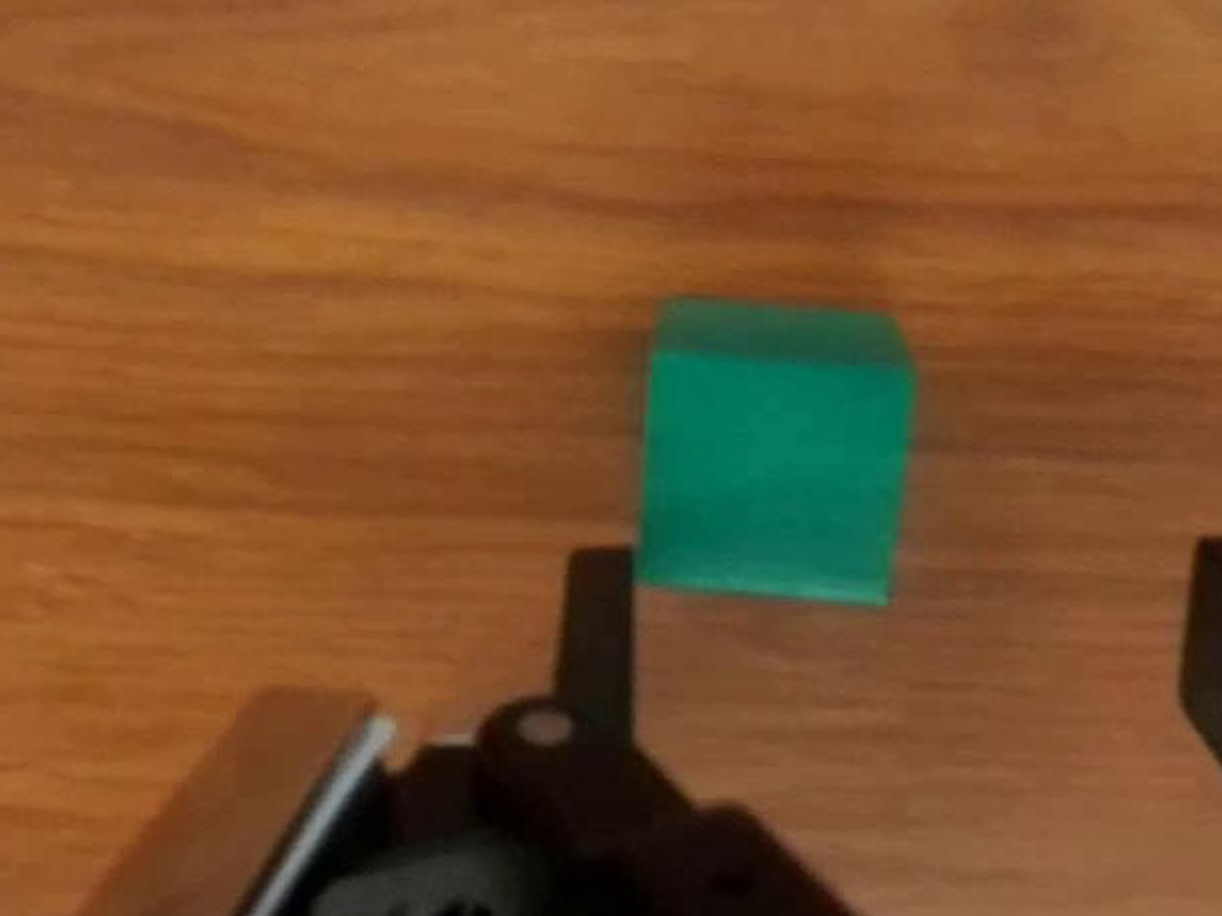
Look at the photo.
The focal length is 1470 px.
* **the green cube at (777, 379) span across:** 3.1cm
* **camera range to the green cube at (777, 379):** 17.1cm
